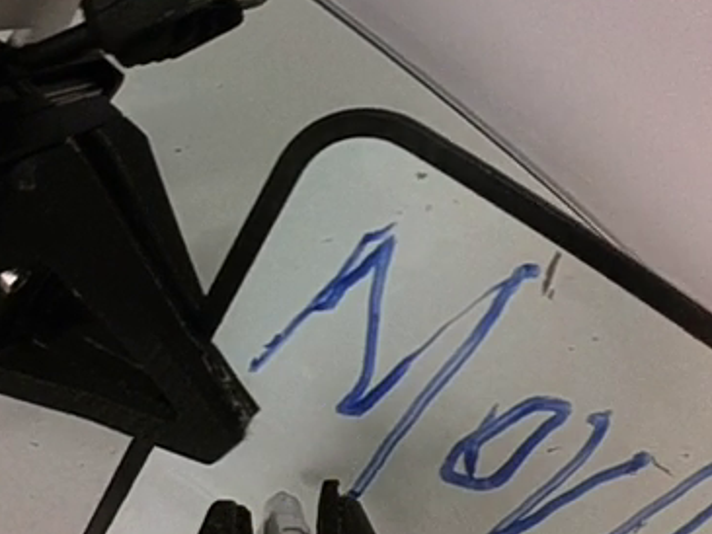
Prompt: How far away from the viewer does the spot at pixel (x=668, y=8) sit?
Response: It's 443 mm away.

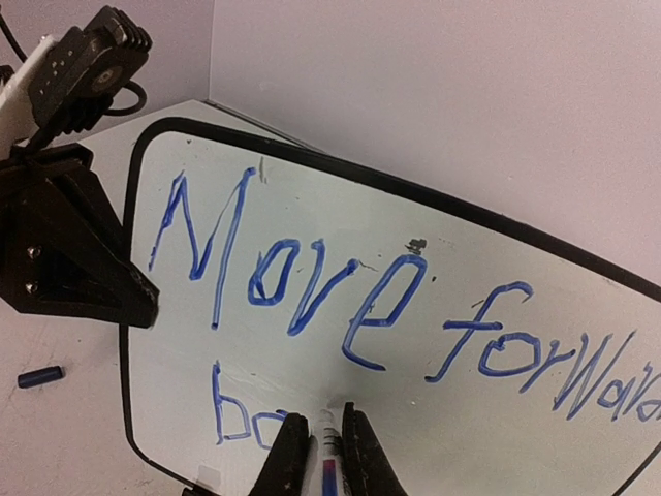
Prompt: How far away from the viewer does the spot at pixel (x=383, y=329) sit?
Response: It's 133 mm away.

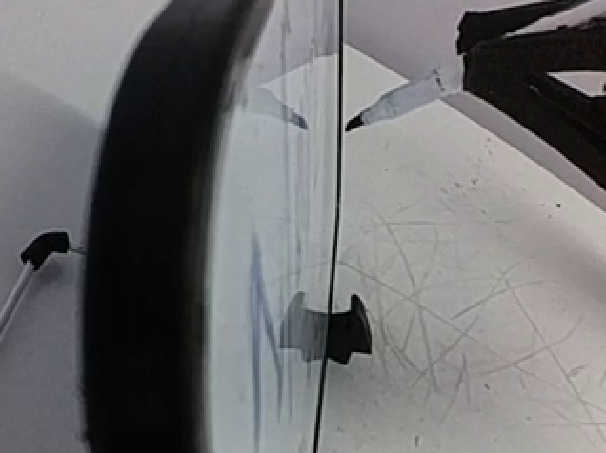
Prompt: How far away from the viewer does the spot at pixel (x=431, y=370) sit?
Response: It's 351 mm away.

